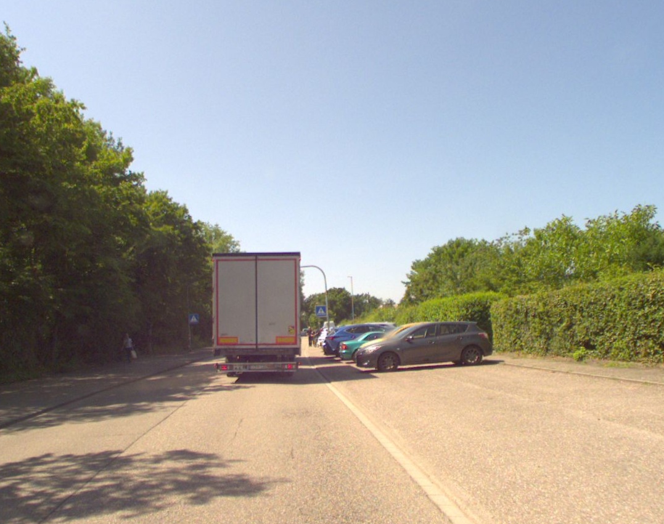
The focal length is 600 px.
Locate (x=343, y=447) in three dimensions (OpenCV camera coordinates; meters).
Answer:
(0.12, 2.39, 7.62)

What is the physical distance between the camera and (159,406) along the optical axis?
12.7 meters

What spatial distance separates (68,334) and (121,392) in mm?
13032

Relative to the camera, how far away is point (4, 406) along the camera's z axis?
1357 centimetres

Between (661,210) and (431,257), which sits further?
(431,257)

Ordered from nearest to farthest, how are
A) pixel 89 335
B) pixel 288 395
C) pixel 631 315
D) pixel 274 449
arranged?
pixel 274 449, pixel 288 395, pixel 631 315, pixel 89 335

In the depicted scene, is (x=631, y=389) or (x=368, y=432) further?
(x=631, y=389)

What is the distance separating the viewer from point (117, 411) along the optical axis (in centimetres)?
1236

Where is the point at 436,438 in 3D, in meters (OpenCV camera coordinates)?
(1.35, 2.33, 7.94)

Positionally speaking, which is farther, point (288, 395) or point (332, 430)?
point (288, 395)

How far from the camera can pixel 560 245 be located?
20.5 m

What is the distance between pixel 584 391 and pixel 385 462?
6.66 m

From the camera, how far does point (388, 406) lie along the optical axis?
1109 cm

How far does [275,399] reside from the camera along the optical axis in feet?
43.8

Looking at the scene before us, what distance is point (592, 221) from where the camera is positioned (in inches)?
811

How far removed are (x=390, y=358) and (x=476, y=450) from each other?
12003 millimetres

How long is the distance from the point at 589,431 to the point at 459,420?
6.46ft

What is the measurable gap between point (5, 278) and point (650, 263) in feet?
74.0

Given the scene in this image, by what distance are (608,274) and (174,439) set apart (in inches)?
548

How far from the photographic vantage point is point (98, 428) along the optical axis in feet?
32.6

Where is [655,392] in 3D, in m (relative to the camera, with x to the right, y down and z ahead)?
(5.60, 2.31, 11.02)

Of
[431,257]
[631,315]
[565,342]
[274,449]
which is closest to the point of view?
[274,449]

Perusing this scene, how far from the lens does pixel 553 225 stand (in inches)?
846
